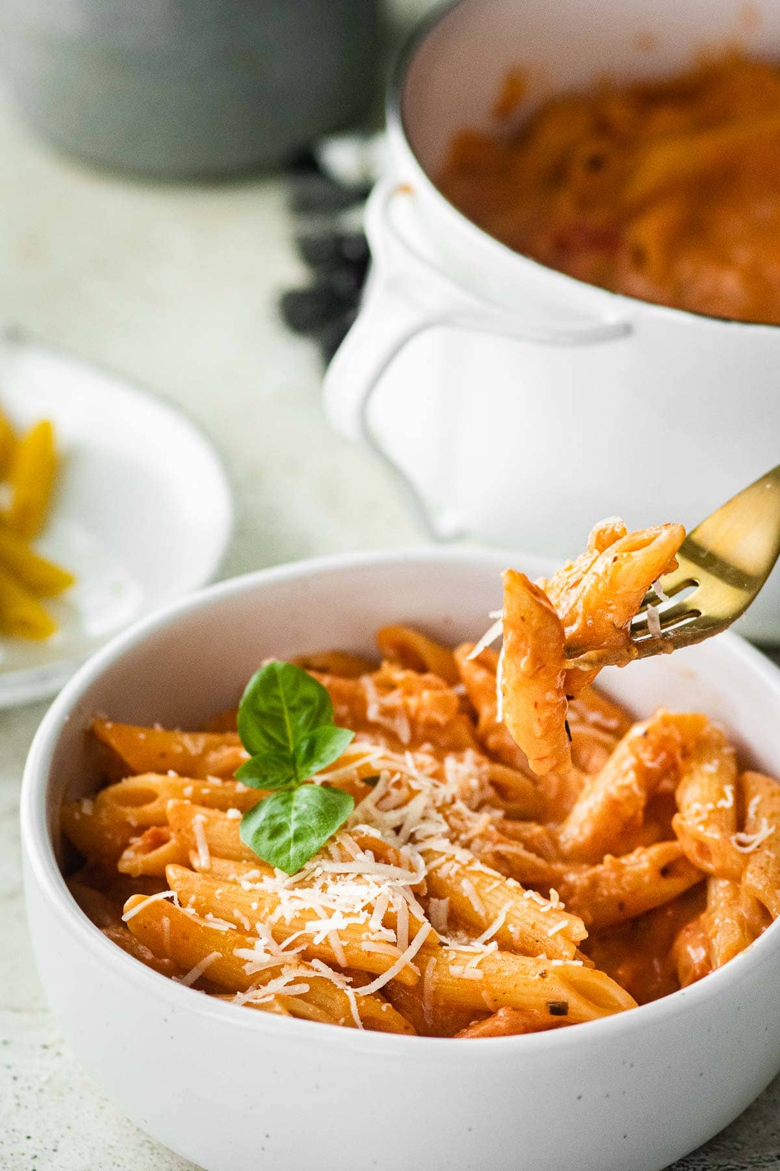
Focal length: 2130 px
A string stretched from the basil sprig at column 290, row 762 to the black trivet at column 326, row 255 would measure 269 mm.
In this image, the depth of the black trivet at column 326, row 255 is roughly 637 mm.
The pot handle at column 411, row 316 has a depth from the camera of 459 mm.
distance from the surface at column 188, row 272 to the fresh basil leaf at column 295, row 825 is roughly 339 mm
